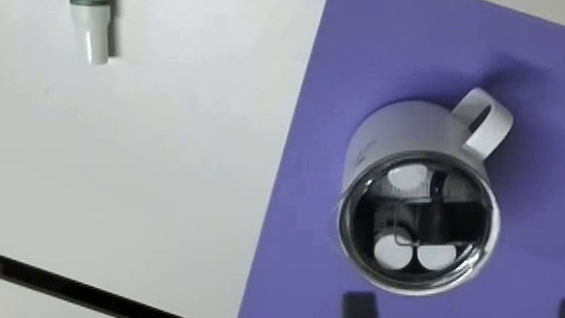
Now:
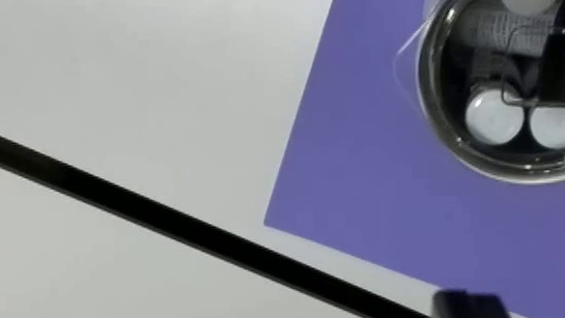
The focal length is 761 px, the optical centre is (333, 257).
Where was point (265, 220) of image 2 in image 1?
[238, 316]
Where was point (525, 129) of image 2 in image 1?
[414, 259]
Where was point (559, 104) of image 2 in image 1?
[434, 243]
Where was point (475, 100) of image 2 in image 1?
[378, 243]
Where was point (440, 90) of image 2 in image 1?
[354, 239]
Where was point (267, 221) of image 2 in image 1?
[240, 317]
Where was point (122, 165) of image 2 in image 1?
[125, 281]
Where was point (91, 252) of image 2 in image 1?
out of view
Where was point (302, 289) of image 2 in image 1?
out of view
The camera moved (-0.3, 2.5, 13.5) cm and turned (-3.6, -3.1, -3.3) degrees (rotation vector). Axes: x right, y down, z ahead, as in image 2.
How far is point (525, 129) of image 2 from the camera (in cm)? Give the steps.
Match in image 1: (414, 259)
Lens distortion: small
Without the rotation = (414, 259) rotated by (3.6, 3.1, 3.3) degrees = (457, 217)
Disparity in y = 217 − 129 = 88 px
Pixels from centre = 217 − 257 = -40 px
Depth = (focal length × move down − pixels from centre × move ahead) / disparity = (761 × 2.5 − (-40) × 13.5) / 88 = (1902.5 − (-540)) / 88 = 2442.5 / 88 = 27.8 cm
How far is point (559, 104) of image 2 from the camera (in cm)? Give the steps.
Match in image 1: (434, 243)
Lens distortion: small
Without the rotation = (434, 243) rotated by (3.6, 3.1, 3.3) degrees = (479, 202)
Disparity in y = 202 − 104 = 98 px
Pixels from centre = 202 − 257 = -55 px
Depth = (focal length × move down − pixels from centre × move ahead) / disparity = (761 × 2.5 − (-55) × 13.5) / 98 = (1902.5 − (-742.5)) / 98 = 2645 / 98 = 27.0 cm
